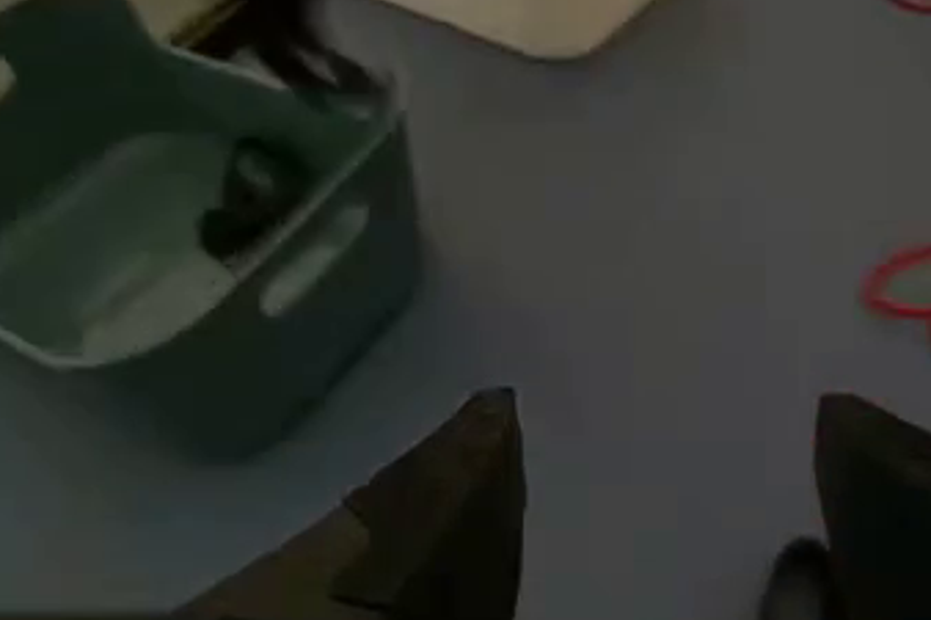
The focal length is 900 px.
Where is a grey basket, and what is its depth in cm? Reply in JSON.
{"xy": [17, 174], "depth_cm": 37.2}
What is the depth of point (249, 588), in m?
0.061
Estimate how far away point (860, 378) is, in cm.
29.3
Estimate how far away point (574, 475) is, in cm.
28.2
